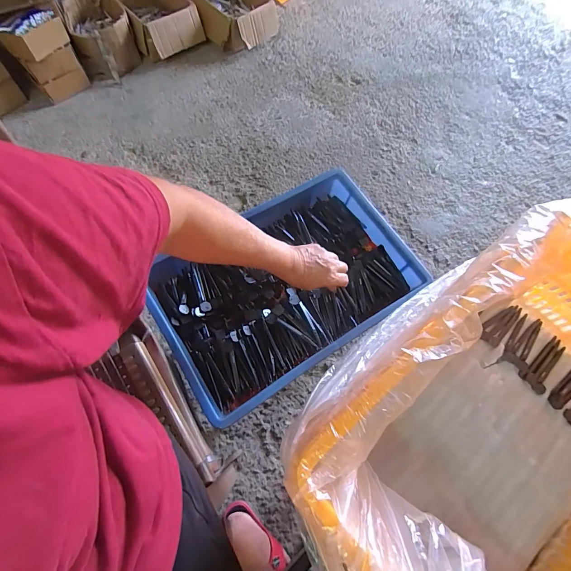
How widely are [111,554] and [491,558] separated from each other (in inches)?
17.73

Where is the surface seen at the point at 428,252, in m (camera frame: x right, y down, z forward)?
(0.444, -0.103, 1.019)

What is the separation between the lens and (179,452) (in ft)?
1.263

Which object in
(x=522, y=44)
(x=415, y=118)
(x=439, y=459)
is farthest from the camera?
(x=522, y=44)

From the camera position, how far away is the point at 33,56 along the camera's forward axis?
3.175ft

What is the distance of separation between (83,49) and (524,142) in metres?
1.555

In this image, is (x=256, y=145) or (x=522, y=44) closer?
(x=256, y=145)

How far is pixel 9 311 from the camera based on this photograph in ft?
0.535

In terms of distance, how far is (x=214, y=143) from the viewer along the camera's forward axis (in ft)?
3.706

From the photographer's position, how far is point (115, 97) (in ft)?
3.819

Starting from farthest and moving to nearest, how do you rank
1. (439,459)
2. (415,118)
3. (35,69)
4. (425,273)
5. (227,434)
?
1. (415,118)
2. (35,69)
3. (227,434)
4. (425,273)
5. (439,459)

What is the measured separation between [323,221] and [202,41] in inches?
42.75

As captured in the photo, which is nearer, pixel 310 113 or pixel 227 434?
pixel 227 434

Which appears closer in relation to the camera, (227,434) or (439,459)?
(439,459)

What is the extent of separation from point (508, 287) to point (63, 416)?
403 millimetres

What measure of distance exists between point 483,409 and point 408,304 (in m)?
0.188

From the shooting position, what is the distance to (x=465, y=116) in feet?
4.000

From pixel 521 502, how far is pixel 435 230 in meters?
0.783

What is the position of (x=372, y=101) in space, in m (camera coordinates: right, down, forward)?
(0.327, -0.695, 1.241)

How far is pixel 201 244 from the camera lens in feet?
1.117

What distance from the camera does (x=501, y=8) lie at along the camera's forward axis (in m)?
1.414

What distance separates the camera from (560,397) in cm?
49.4

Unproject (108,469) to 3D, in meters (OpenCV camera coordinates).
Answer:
(-0.149, 0.155, 0.276)
